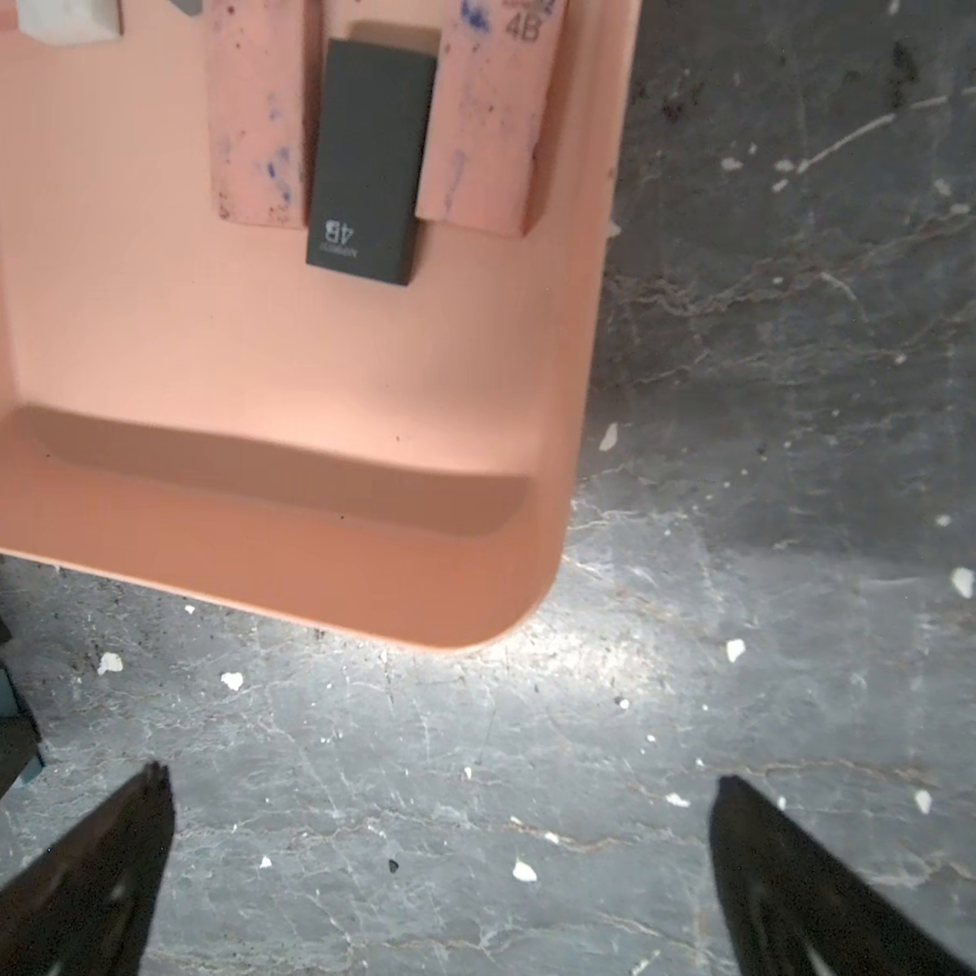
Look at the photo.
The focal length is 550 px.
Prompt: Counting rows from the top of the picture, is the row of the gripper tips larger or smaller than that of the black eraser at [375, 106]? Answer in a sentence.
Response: The row number is larger for the gripper tips.

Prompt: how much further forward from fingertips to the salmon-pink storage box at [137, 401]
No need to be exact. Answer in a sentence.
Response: Projected onto the approach axis, the distance from the fingertips to the salmon-pink storage box at [137, 401] comes to 10cm.

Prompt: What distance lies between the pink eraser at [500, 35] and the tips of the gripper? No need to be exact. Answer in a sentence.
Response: The gap between the jaw tips and the pink eraser at [500, 35] is about 14cm.

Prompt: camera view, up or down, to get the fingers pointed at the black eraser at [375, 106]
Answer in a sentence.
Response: Per the wrist feed, pointing the jaws at the black eraser at [375, 106] needs a move up.

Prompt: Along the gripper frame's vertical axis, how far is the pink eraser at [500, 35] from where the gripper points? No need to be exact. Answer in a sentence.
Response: In the tool frame, the vertical correction needed to align with the pink eraser at [500, 35] is 12cm up.

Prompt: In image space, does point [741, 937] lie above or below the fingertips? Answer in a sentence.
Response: Point [741, 937] appears below the fingertips in the picture.

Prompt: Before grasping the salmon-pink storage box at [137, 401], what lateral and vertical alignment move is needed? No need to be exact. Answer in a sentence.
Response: Before approaching the salmon-pink storage box at [137, 401], the arm must first move 10cm to the left and 3cm up.

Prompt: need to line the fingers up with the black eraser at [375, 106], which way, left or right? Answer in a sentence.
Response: Relative to the end effector, the black eraser at [375, 106] falls on the left.

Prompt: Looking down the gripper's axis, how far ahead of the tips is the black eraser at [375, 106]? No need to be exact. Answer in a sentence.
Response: Depth-wise, along the approach, the black eraser at [375, 106] lies in front of the fingers by 8cm.

